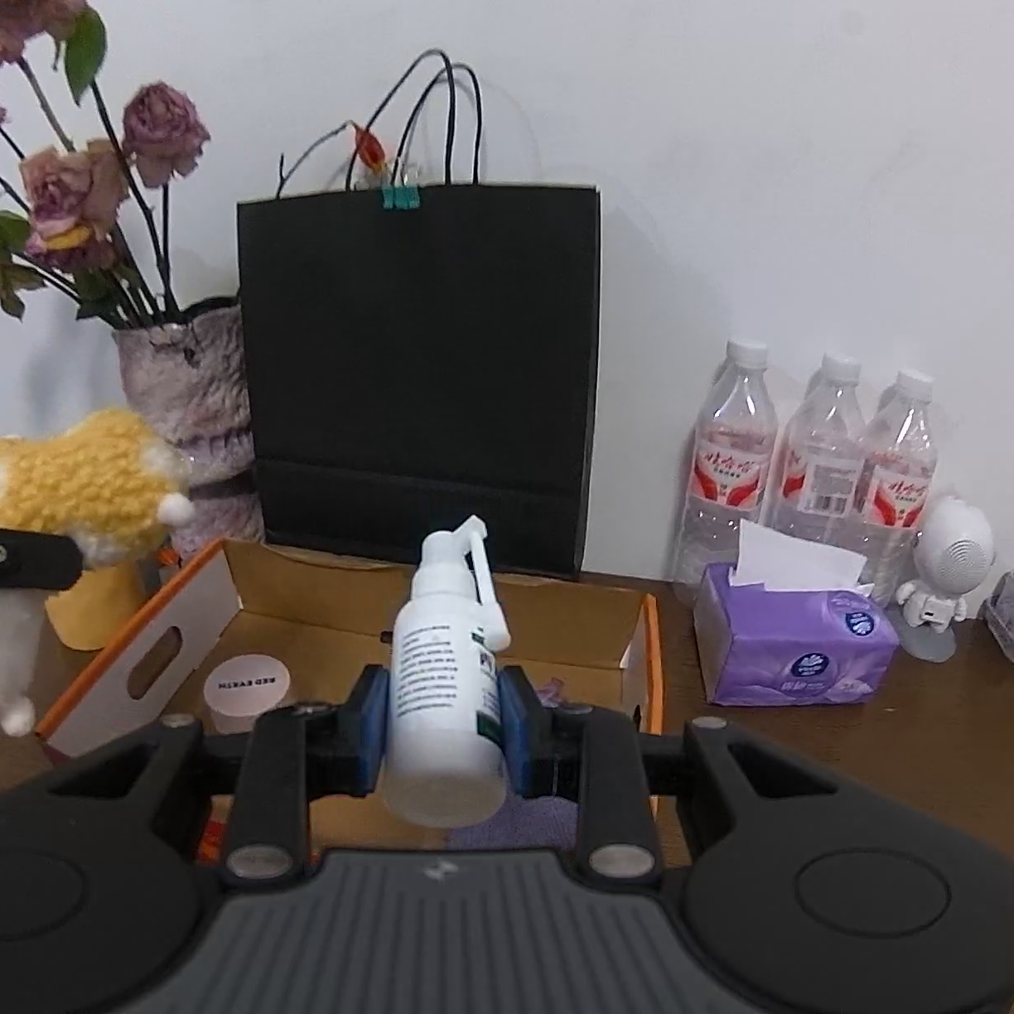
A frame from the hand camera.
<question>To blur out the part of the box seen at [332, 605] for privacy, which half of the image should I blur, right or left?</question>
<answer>Left</answer>
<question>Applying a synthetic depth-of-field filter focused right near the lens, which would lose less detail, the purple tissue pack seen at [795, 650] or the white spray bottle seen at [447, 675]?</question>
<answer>The white spray bottle</answer>
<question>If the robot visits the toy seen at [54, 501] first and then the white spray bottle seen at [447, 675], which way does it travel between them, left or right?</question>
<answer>Right</answer>
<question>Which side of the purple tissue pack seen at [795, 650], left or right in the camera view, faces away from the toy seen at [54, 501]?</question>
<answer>Right</answer>
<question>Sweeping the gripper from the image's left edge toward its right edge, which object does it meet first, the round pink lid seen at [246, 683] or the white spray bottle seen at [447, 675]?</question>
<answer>The round pink lid</answer>
